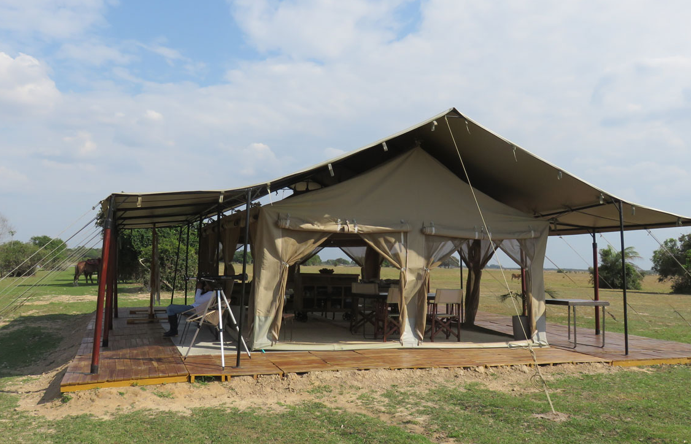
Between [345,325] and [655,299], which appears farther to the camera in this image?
[655,299]

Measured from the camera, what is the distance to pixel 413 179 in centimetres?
739

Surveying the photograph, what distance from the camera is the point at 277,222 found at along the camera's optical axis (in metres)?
6.46

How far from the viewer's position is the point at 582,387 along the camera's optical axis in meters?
5.62

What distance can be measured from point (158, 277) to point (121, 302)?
5.22 m

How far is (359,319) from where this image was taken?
8.13 metres

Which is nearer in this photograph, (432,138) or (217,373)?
(217,373)

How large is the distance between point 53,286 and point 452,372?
19345 millimetres

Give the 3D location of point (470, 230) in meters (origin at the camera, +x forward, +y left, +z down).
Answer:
(7.58, -1.86, 0.13)

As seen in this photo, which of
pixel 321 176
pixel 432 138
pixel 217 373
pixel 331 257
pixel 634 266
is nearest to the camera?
pixel 217 373

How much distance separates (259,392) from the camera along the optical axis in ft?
16.5

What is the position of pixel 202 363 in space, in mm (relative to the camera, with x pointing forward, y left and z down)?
(5663, 1614, 1606)

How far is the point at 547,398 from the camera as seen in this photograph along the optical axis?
4.89 m

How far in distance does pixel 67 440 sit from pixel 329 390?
2.45 meters

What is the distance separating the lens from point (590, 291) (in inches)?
943

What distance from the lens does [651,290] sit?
27.0 m

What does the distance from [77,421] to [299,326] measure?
5.24 metres

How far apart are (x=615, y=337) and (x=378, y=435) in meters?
6.84

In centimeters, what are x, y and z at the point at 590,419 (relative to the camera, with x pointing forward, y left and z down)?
(442, -212, 171)

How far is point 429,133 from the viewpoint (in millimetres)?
7338

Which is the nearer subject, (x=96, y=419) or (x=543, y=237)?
(x=96, y=419)

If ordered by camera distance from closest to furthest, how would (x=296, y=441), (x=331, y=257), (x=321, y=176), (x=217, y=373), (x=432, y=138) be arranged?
(x=296, y=441) < (x=217, y=373) < (x=432, y=138) < (x=321, y=176) < (x=331, y=257)

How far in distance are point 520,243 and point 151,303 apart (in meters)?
6.63
